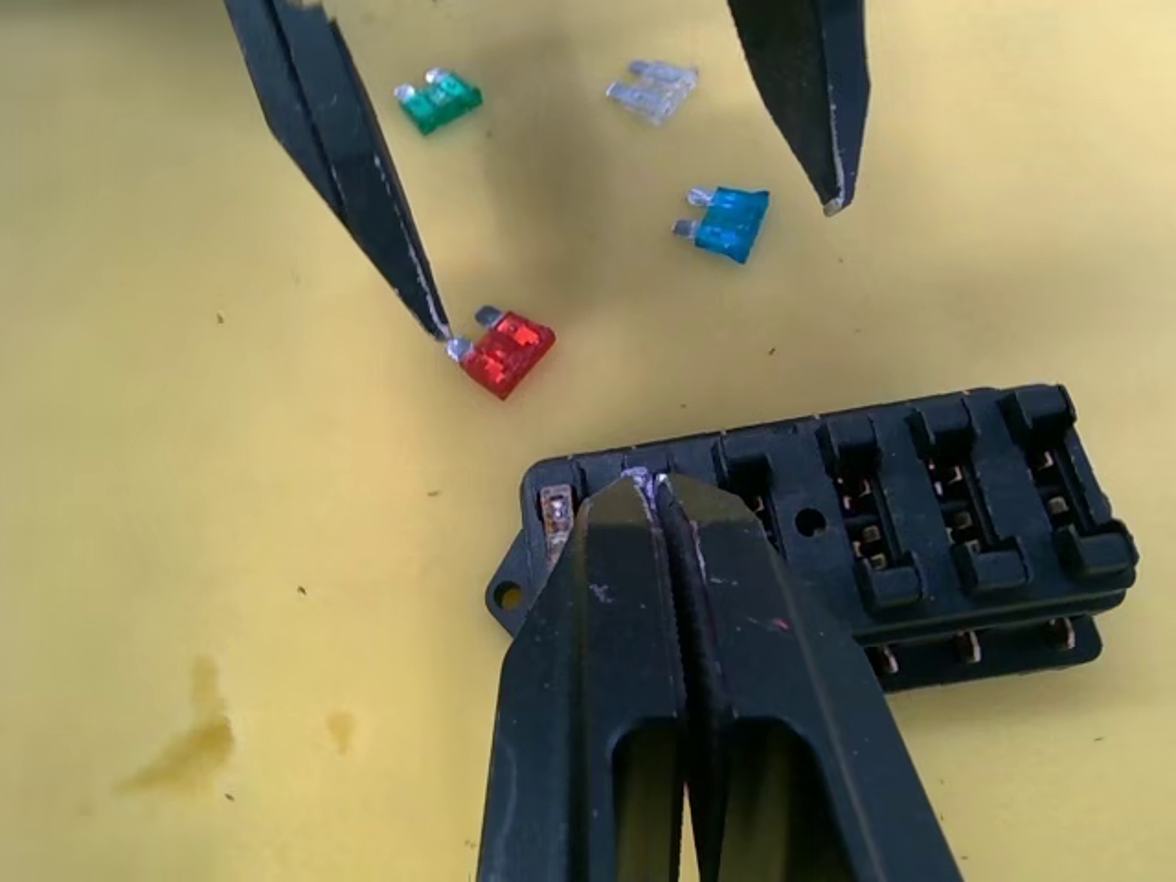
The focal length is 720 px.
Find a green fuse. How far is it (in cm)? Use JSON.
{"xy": [440, 107], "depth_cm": 18.3}
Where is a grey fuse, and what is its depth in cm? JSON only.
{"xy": [655, 87], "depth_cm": 18.7}
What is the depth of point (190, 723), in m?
0.129
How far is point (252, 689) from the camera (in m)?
0.131
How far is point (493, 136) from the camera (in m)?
0.184
